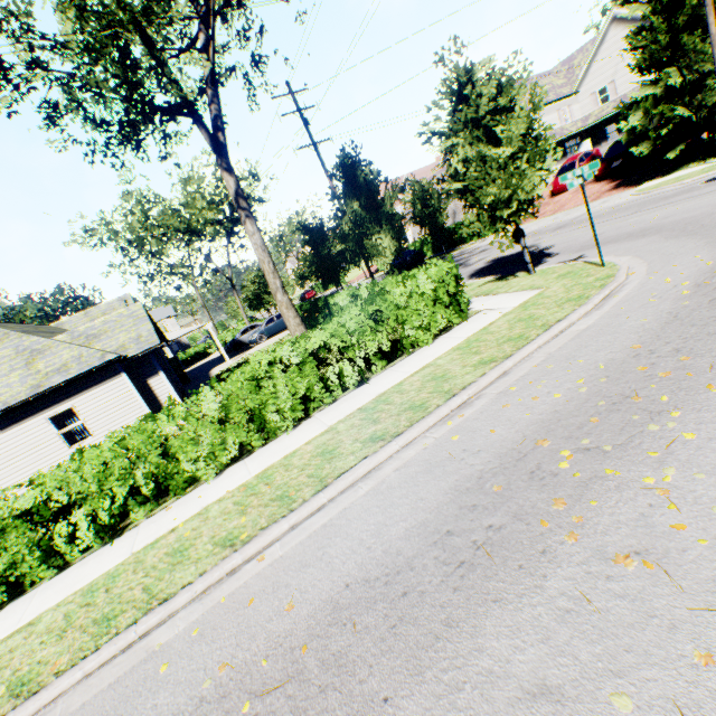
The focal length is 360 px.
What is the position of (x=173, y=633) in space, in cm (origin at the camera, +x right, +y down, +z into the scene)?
(-213, 319, 414)

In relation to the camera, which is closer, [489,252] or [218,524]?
[218,524]

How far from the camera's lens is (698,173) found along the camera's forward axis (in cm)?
1465

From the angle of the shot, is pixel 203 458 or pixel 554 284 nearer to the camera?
pixel 203 458

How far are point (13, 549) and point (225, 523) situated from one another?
3993mm

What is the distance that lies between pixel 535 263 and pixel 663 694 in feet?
43.8

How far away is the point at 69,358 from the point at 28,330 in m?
5.71

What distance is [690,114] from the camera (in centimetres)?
1555

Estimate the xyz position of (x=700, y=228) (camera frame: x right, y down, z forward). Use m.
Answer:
(8.42, -3.17, 8.79)

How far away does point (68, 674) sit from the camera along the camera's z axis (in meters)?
4.11

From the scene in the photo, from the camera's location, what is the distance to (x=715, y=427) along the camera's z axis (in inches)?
137

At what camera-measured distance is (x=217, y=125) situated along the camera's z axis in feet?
43.1

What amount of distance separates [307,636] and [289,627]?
274mm

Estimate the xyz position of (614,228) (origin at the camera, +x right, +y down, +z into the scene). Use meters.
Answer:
(9.13, -4.60, 12.73)

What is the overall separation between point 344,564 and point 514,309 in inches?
295

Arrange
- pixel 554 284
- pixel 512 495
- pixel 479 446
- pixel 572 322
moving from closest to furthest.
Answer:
pixel 512 495 → pixel 479 446 → pixel 572 322 → pixel 554 284

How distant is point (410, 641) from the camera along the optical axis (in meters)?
2.91

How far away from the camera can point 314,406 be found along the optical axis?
28.0ft

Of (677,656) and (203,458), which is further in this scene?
(203,458)

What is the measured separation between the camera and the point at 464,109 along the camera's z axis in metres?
9.95

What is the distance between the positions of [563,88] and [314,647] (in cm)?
5114

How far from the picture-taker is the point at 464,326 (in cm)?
964

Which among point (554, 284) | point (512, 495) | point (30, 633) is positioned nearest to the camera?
point (512, 495)
